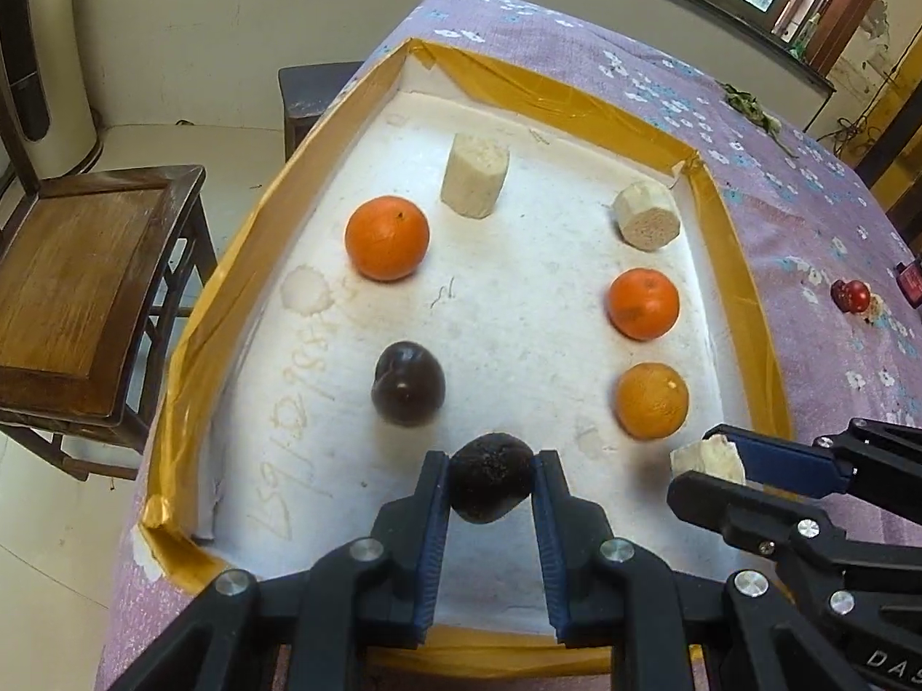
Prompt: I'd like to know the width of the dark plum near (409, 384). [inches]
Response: 1.0 in.

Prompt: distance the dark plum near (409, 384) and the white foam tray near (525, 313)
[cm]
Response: 7.6 cm.

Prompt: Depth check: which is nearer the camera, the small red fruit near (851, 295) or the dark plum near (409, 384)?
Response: The dark plum.

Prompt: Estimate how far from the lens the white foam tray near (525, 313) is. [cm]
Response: 20.0 cm.

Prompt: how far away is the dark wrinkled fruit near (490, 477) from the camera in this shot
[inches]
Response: 4.5 in.

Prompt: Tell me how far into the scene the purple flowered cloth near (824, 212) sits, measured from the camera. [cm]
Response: 44.0 cm.

